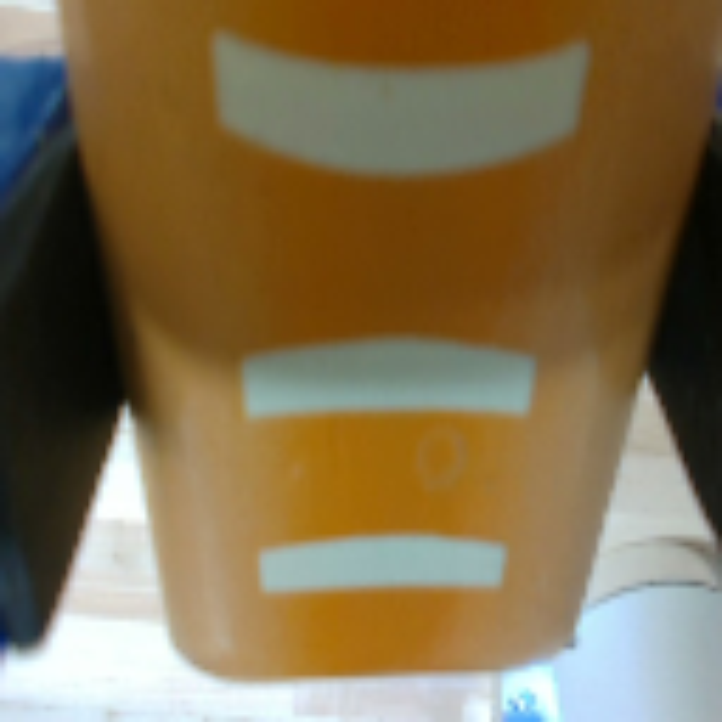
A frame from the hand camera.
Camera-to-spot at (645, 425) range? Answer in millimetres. I'd estimate 379mm.
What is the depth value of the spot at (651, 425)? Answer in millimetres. Approximately 379mm.
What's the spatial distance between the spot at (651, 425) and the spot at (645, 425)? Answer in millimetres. It's about 3mm.
